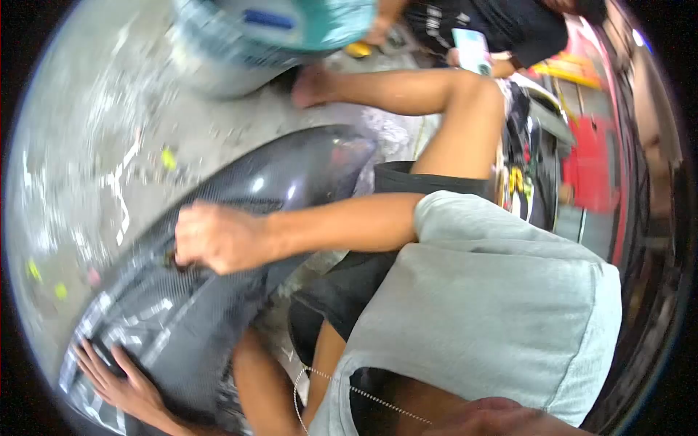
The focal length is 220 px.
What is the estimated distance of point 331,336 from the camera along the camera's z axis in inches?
13.09

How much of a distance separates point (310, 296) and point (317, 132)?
0.34 meters

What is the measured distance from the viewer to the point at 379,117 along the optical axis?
0.76 meters

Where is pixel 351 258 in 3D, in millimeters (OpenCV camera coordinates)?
(7, 90, 459)

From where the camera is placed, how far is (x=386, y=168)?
48.3 cm

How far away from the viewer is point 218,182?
297 mm

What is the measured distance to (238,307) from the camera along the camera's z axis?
0.906 ft

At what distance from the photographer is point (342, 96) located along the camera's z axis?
0.48 meters

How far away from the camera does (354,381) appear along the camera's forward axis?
0.18m

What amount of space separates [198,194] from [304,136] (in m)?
0.25

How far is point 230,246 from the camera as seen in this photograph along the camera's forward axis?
0.22 meters

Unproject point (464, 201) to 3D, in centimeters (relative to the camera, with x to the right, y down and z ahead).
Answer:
(14.0, -1.6, 24.3)

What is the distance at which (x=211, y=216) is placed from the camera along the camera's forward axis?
0.21 m

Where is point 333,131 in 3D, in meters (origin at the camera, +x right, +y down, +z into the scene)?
(-0.034, -0.199, 0.506)
